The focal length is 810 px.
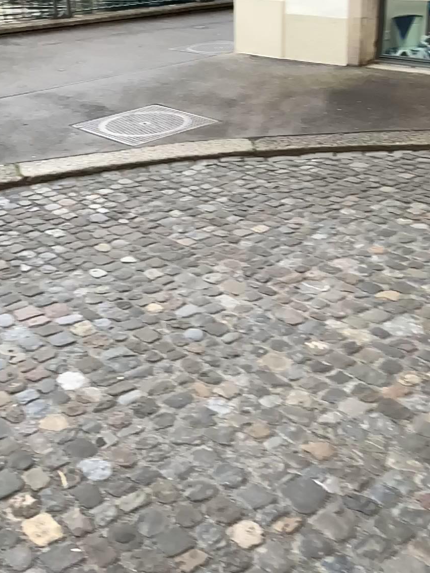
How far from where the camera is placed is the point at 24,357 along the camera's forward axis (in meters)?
3.03

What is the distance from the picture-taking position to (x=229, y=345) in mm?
2988

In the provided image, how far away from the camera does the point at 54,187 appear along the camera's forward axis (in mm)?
4989

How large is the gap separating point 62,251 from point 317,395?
1.82 metres

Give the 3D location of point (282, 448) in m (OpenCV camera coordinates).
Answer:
(0.20, 0.48, 2.39)

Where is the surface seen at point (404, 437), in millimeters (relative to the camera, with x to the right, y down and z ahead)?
(563, 448, 2401)

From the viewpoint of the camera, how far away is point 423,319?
10.1 ft

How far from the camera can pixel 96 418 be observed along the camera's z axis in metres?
2.61

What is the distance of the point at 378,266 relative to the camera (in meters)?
3.56

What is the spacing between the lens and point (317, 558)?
197 cm

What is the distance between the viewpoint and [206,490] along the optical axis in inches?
88.4

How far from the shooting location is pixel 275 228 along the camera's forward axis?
4.07 m

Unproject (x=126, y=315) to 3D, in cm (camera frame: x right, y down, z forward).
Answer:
(-35, 12, 329)
